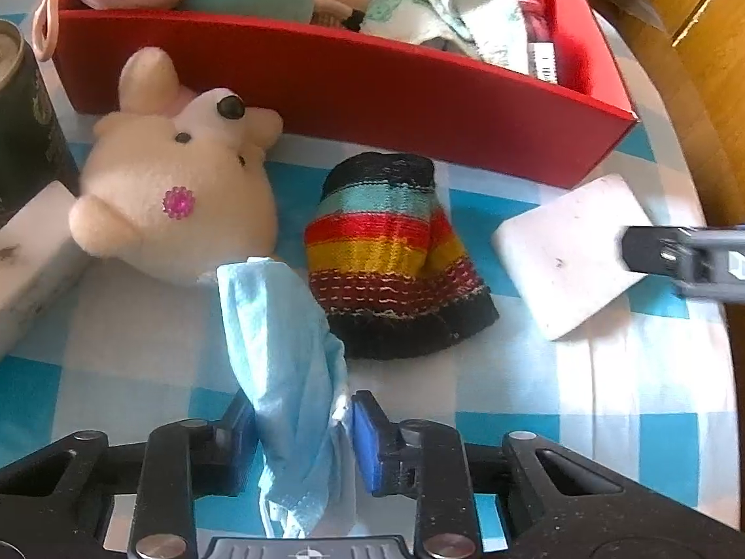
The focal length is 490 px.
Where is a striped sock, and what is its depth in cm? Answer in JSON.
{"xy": [388, 254], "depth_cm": 18.5}
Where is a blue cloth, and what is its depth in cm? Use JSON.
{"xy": [284, 345], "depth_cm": 13.4}
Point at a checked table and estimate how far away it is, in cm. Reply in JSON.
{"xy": [604, 404], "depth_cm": 20.4}
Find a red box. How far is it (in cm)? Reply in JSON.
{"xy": [343, 103], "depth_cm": 21.2}
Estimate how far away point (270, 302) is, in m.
0.135
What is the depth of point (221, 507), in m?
0.171
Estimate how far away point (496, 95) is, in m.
0.192
